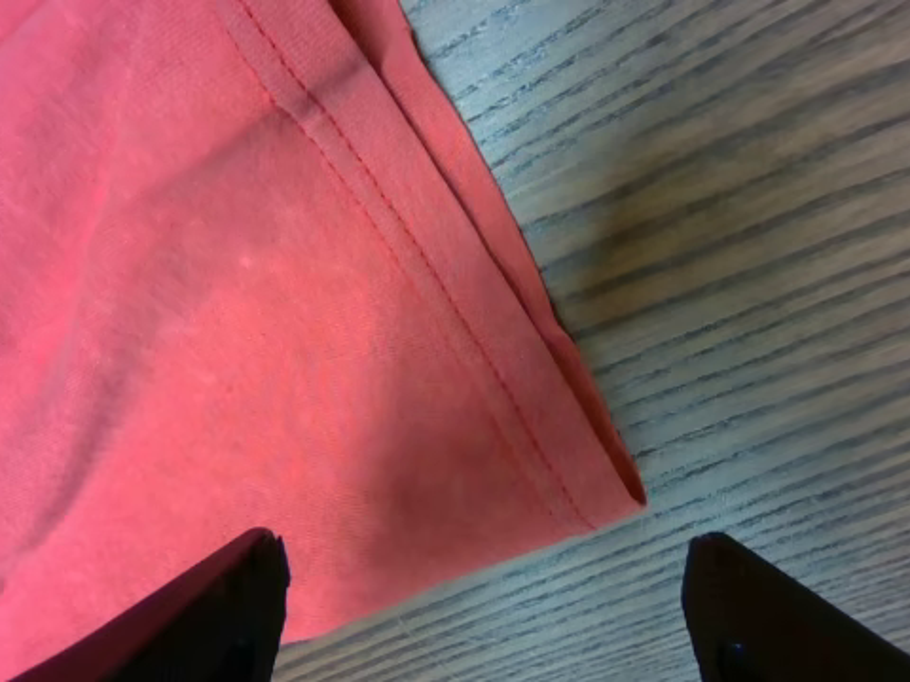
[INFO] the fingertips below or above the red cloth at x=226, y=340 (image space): below
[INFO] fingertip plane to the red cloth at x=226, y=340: 62 mm
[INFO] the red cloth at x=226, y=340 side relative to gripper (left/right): left
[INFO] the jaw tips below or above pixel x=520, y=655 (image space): above
